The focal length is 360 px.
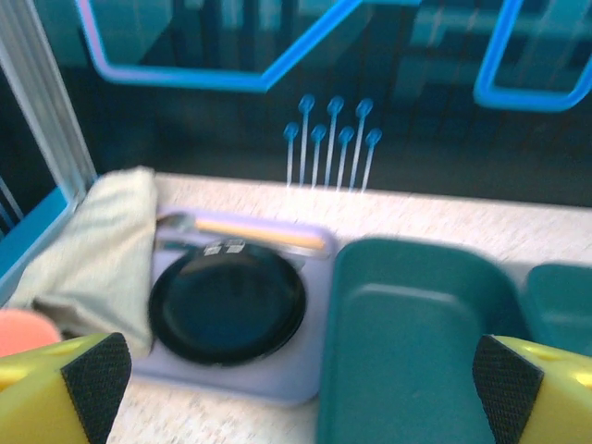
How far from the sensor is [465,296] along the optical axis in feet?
1.19

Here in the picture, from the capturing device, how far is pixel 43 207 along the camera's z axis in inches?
19.55

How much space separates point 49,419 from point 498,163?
547 mm

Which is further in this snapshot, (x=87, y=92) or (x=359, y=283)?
(x=87, y=92)

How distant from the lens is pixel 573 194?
20.10 inches

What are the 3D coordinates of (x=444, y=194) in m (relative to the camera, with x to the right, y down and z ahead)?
(0.218, -0.039, 0.528)

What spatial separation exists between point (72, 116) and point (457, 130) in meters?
0.52

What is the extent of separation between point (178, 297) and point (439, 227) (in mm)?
338

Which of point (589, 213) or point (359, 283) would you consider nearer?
point (359, 283)

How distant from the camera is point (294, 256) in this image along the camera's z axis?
41.7cm

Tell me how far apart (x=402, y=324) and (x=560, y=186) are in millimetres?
343

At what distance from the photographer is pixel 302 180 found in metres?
0.54

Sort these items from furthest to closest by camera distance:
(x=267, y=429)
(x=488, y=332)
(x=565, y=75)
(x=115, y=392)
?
(x=565, y=75) > (x=488, y=332) > (x=267, y=429) > (x=115, y=392)

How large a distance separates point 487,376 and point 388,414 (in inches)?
9.16

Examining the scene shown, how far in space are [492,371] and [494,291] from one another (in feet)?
0.95

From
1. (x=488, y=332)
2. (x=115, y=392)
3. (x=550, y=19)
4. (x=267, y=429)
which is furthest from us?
(x=550, y=19)

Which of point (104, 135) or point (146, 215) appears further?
point (104, 135)

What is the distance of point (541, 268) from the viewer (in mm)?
337

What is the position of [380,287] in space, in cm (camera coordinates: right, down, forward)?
(8.9, 6.9, 37.9)

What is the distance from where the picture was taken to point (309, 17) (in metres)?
0.40

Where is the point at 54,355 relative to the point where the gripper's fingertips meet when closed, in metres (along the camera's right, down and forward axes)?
(-0.052, -0.006, -0.018)

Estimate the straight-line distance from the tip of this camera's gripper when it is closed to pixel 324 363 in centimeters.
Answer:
17.0

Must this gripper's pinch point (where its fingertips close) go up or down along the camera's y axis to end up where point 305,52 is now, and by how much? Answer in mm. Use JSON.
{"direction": "up", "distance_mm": 235}

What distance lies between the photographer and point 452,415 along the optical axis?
0.29 m

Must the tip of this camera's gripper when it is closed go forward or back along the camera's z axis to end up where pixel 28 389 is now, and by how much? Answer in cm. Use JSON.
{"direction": "back", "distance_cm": 3.1}

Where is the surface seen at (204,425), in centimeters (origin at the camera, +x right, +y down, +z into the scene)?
(-7.1, 15.8, 27.7)

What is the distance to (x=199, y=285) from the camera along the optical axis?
36.3 centimetres
